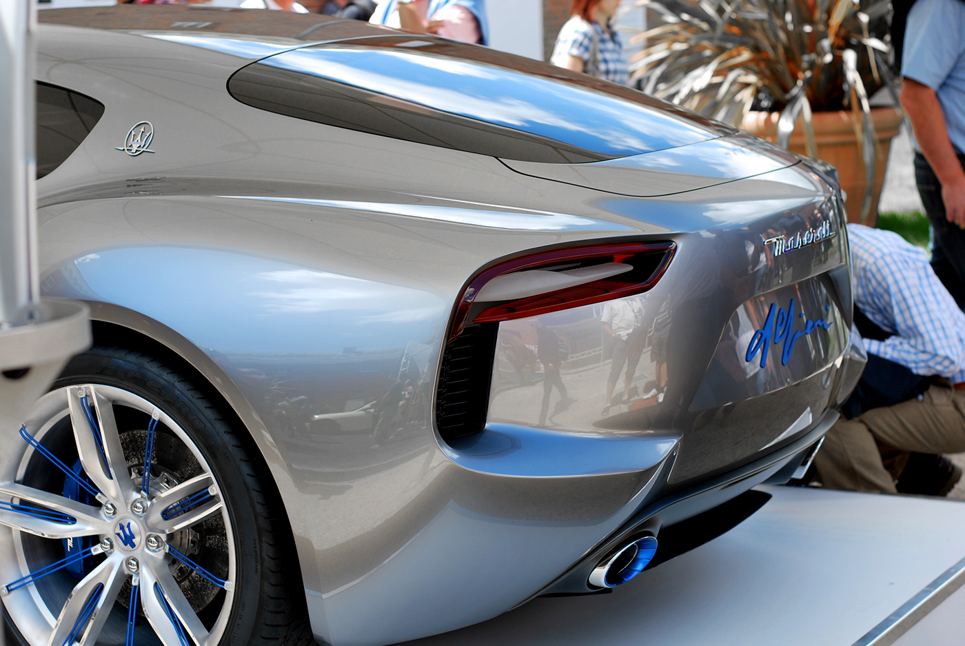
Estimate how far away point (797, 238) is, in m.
3.780
